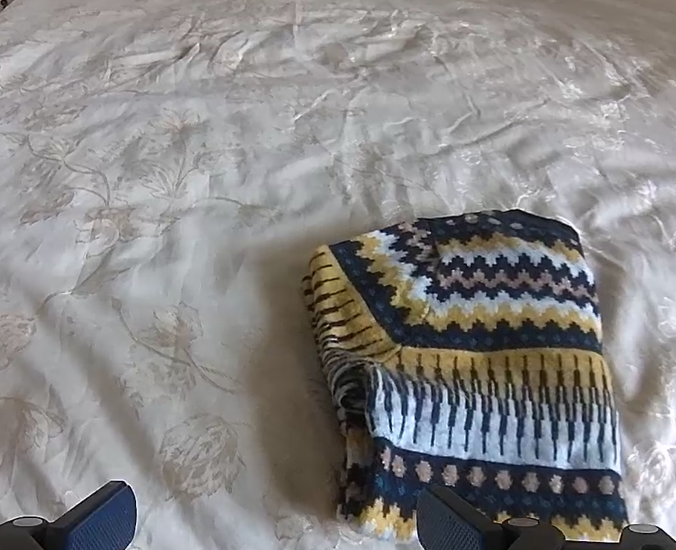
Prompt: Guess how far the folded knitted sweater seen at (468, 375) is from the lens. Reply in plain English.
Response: Seen from the camera, the folded knitted sweater seen at (468, 375) lies at a depth of 32.0 centimeters.

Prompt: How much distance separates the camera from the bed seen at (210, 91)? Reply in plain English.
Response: The camera is separated from the bed seen at (210, 91) by 57.6 centimeters.

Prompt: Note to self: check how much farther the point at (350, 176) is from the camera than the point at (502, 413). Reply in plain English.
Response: The point at (350, 176) sits deeper in the scene than the point at (502, 413), by 18.9 centimeters.

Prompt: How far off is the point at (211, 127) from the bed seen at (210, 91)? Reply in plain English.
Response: A string stretched from the bed seen at (210, 91) to the point at (211, 127) would measure 7.3 centimeters.

